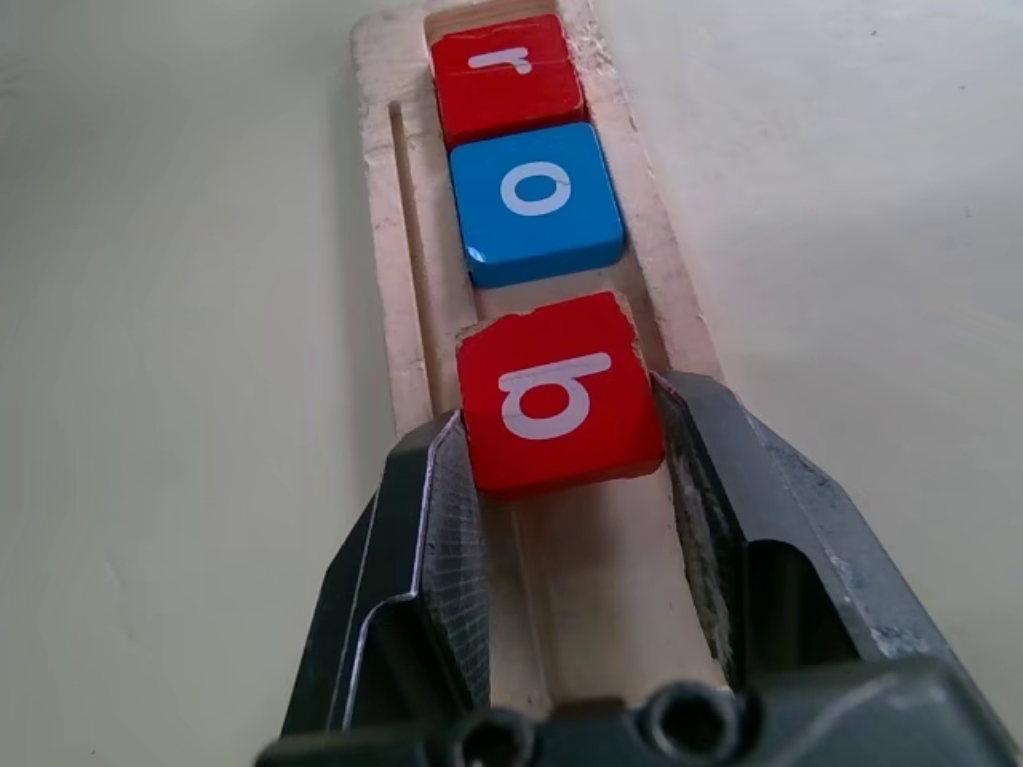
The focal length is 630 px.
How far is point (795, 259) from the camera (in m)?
0.128
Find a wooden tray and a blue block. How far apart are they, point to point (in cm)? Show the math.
Wooden tray: at (595, 615), depth ≈ 10.5 cm
Blue block: at (534, 192), depth ≈ 12.4 cm
Difference across the image ≈ 7.7 cm
Depth difference = 12.4 - 10.5 = 1.9 cm
Distance = sqrt(difference across the image^2 + depth difference^2) = sqrt(7.7^2 + 1.9^2) = 7.9 cm
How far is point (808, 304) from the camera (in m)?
0.124
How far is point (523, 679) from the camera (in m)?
0.102
